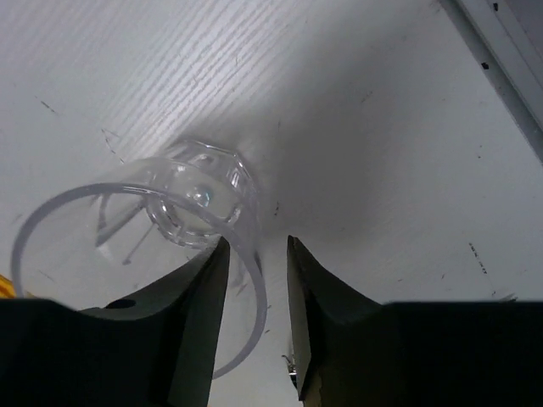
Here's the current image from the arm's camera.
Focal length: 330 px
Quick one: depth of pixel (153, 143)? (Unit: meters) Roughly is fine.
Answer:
0.18
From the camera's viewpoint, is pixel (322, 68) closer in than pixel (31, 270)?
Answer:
Yes
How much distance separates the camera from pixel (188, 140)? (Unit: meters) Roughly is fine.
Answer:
0.18
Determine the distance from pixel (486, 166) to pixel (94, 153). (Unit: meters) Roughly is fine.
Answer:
0.22
